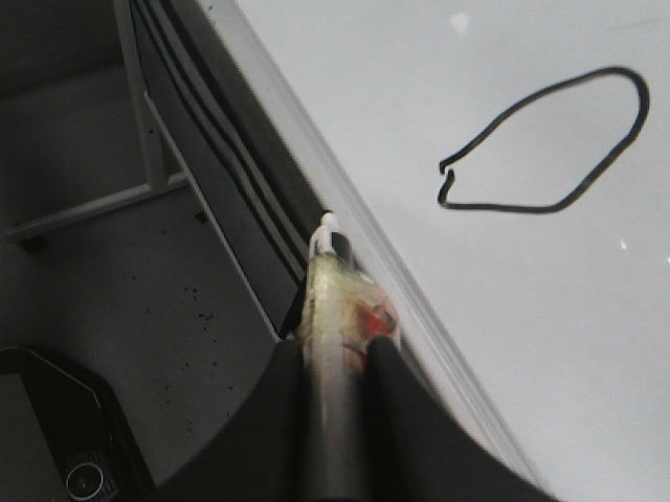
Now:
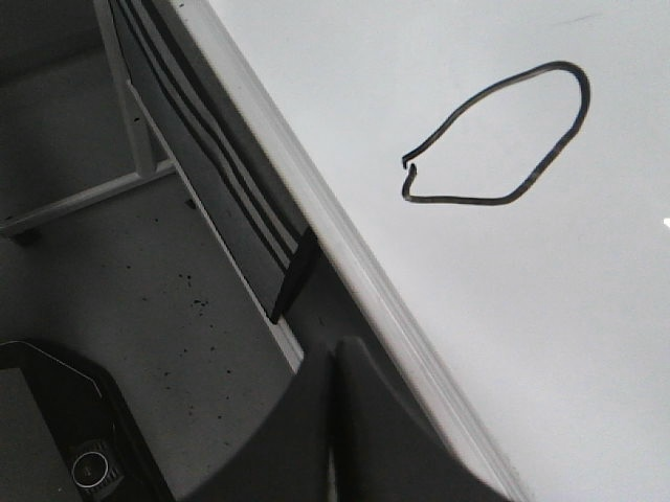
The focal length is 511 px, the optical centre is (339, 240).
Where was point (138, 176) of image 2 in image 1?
[149, 188]
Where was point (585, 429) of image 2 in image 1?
[633, 458]
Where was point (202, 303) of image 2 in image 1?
[207, 317]
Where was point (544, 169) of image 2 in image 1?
[597, 178]
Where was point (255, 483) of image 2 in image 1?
on the gripper
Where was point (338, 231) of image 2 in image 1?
[368, 239]
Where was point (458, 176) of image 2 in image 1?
[499, 183]
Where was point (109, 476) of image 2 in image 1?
[104, 489]
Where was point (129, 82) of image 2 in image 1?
[146, 91]
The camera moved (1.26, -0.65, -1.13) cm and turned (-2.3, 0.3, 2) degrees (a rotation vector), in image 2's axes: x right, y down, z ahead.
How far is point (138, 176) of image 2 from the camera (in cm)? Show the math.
In image 1: (149, 188)
Lens distortion: small
Without the rotation = (149, 188) rotated by (2.3, -0.3, -2) degrees = (143, 174)
Disparity in x = 143 - 138 = 5 px, too small to triangulate
Depth ~ 113.3 cm
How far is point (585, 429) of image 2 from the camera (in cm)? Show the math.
In image 1: (633, 458)
Lens distortion: small
Without the rotation = (633, 458) rotated by (2.3, -0.3, -2) degrees = (632, 423)
Disparity in x = 632 - 585 = 47 px
Pixels from centre = 632 - 339 = 293 px
Depth = (focal length * move right - pixels from centre * move ahead) / disparity = (511 * 1.26 - 293 * (-1.13)) / 47 = (643.86 - (-331.09)) / 47 = 974.95 / 47 = 20.7 cm
